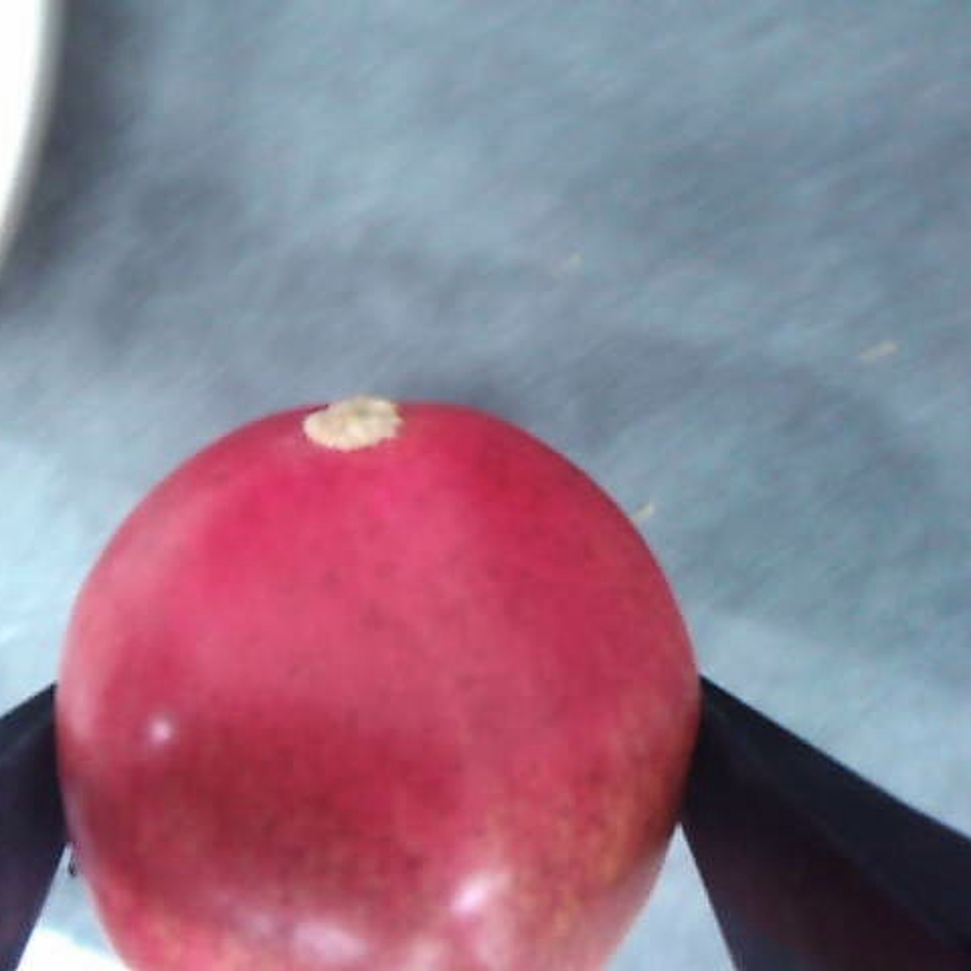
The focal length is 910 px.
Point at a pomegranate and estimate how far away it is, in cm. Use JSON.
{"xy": [379, 686], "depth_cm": 8.1}
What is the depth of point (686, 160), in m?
0.127
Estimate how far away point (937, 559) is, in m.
0.135
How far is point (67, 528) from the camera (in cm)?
16.5
